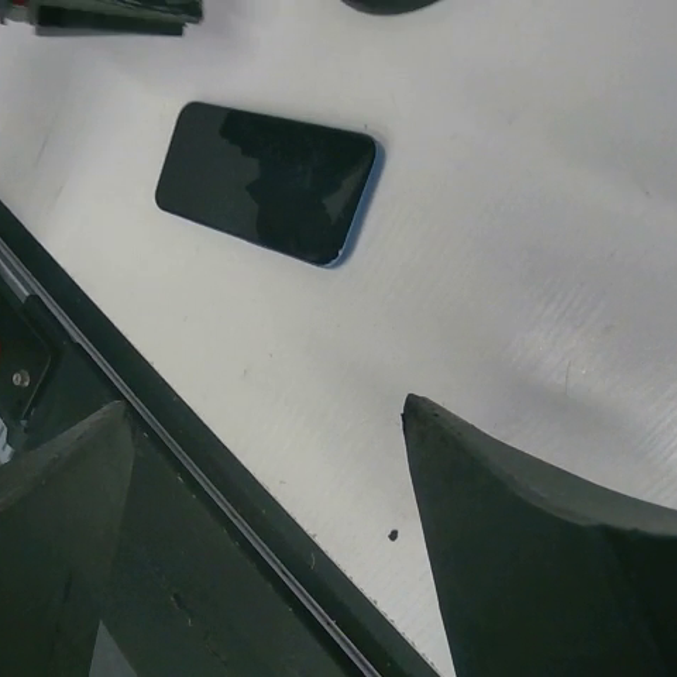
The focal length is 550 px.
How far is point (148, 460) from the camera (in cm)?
35.8
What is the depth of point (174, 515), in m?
0.345
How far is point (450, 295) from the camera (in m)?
0.258
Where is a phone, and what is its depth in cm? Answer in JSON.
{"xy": [279, 184], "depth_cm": 30.4}
